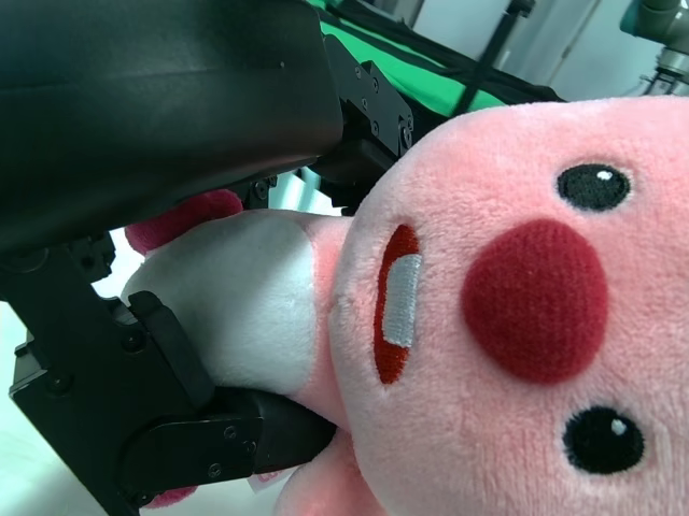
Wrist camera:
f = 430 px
Distance from the surface at (224,448) to the surface at (591,445) in centimetres?

approx. 6.8cm

Along the optical axis, what's the offset from the surface at (123,438) to the surface at (532,76) in centimetres?

approx. 155.4cm

The doll at (483,313) is how far from the camera in centimetres?

approx. 6.7cm

How far is the surface at (143,385) away from the doll at (483,313) in centimetres?

approx. 6.5cm

Does the gap between the lens and the surface at (591,445) exceed 3cm? (Y/N)

Y

Compare the surface at (492,438) with the surface at (224,448): which one is closer to the camera?

the surface at (492,438)

i need the depth for the surface at (230,168)
(in centimetres)

approx. 7.2cm

Estimate how far from the lens the surface at (143,385) is. (in centimetres)

approx. 8.3cm

